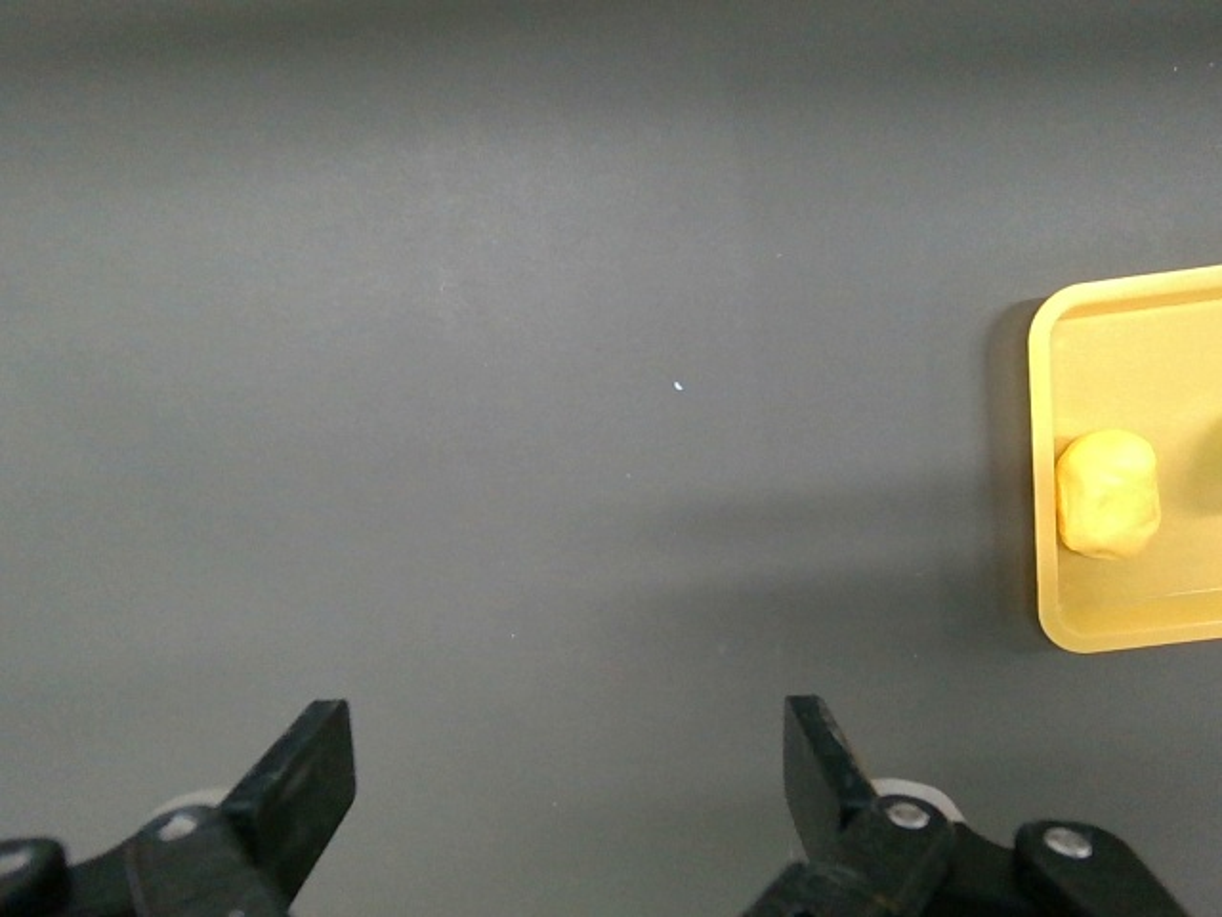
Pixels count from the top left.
**I'd like the distance from the camera to the potato. A rough figure will do.**
493 millimeters

**Determine the length of the potato. A rough figure will do.**
87 millimeters

**I want to know how far the tray at (1045,553) is from the potato at (1108,491). A rough figure will do.**
59 millimeters

